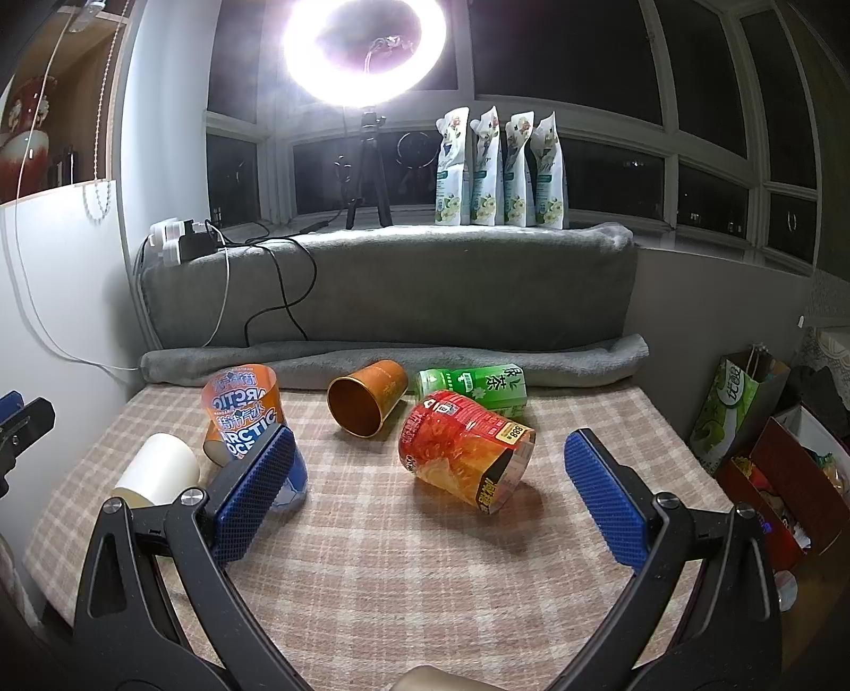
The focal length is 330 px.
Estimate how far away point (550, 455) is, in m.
0.309
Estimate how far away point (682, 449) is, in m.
0.270
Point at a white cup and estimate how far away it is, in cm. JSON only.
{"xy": [163, 466], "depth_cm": 20.4}
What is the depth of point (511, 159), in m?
0.523
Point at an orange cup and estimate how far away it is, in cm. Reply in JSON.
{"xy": [385, 377], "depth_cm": 36.4}
